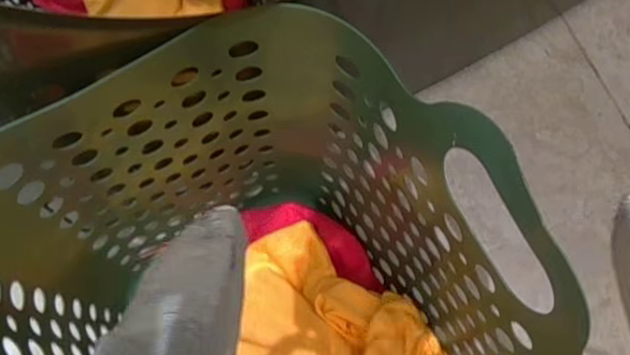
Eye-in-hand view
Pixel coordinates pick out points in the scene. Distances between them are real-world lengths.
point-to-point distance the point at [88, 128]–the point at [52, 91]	3.0 centimetres
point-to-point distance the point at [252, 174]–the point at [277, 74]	13.7 centimetres
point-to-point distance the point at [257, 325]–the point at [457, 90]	35.0 centimetres
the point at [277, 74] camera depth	46.5 centimetres
